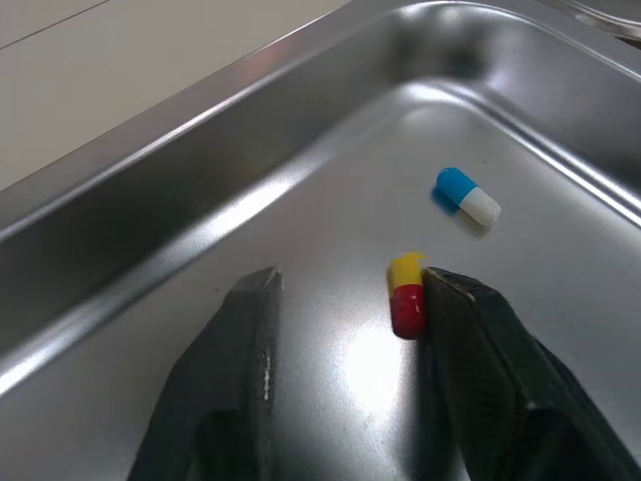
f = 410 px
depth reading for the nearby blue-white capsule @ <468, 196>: 11.1 cm.
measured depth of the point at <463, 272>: 10.9 cm.
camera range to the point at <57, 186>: 9.0 cm.
